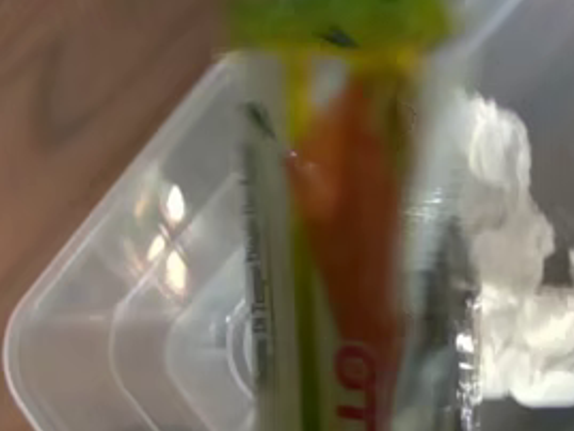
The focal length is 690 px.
Note to self: check how much farther pixel (67, 67) is from the camera than pixel (547, 325). Tell me briefly. Relative to the camera, pixel (67, 67) is deeper than pixel (547, 325) by 12.6 cm.
